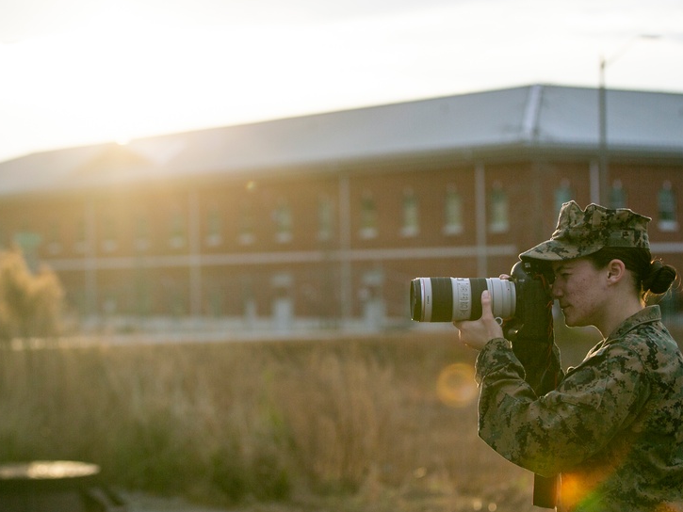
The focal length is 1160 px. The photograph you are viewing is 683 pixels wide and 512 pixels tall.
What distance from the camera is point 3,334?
62.8 ft

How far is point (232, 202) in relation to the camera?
50.8 metres

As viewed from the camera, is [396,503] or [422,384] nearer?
[396,503]

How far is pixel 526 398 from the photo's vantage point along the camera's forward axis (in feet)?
11.3

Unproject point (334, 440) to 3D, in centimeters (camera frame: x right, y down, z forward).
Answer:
(-7, 193, 1216)

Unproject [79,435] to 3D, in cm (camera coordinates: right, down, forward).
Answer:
(-316, 216, 1412)

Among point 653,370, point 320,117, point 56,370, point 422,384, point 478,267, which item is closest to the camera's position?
point 653,370

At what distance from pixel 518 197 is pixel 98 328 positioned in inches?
950

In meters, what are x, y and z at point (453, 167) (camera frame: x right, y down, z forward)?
(4.15, -3.30, 42.90)

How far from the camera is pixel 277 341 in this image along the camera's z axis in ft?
73.7

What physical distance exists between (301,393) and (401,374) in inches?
325

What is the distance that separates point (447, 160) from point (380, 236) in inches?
181

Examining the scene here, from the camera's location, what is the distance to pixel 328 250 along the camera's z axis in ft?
148

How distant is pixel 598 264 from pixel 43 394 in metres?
12.4

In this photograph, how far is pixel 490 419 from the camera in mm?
3477

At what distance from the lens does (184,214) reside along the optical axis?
2077 inches

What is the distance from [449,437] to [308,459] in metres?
2.78

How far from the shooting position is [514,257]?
131 feet

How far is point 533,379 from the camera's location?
12.7 feet

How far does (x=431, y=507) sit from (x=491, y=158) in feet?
102

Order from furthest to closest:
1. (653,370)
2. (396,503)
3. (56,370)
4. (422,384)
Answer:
(422,384) → (56,370) → (396,503) → (653,370)

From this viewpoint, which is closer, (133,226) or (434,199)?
(434,199)
